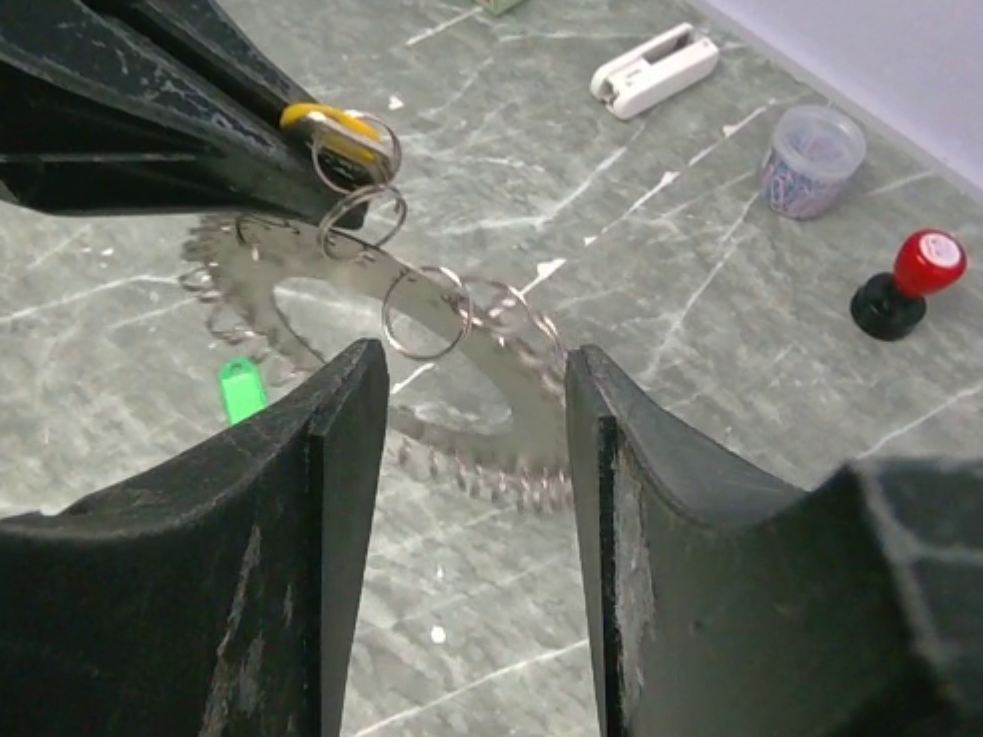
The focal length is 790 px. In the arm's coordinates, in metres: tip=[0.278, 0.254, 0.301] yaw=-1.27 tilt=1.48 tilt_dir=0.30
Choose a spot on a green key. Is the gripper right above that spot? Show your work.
Green key: pixel (240, 396)
Going straight down, the gripper lands at: (462, 627)
Error right in the image ≈ -0.130 m
Error up in the image ≈ 0.117 m
Image right, in the arm's axes = (cos(yaw), sin(yaw)) = (cos(-1.27), sin(-1.27)) = (0.296, -0.955)
Image up, in the arm's axes = (-sin(yaw), cos(yaw)) = (0.955, 0.296)
Move = error right × image right + error up × image up = -0.130 × (0.296, -0.955) + 0.117 × (0.955, 0.296) = (0.073, 0.159) m
New position = tip + move = (0.278, 0.254) + (0.073, 0.159) = (0.351, 0.413) m
Length of the move = √(0.073² + 0.159²) = 0.175 m
Lined up (within 0.02 m)? 0.175 ≥ 0.02, so no
